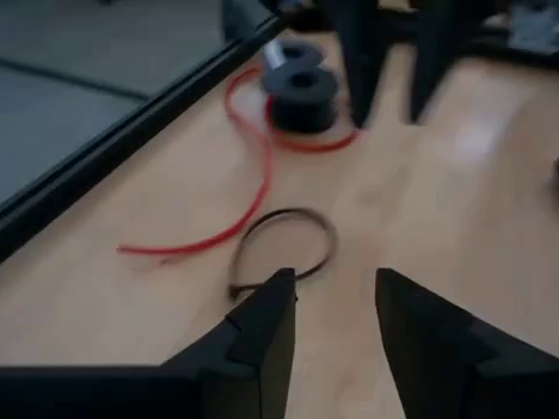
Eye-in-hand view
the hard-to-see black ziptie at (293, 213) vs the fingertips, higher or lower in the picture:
higher
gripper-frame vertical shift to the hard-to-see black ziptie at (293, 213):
down by 3.3 cm
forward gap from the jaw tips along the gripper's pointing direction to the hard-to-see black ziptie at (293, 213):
15.9 cm
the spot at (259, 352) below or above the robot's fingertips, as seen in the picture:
below
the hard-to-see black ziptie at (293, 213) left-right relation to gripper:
left
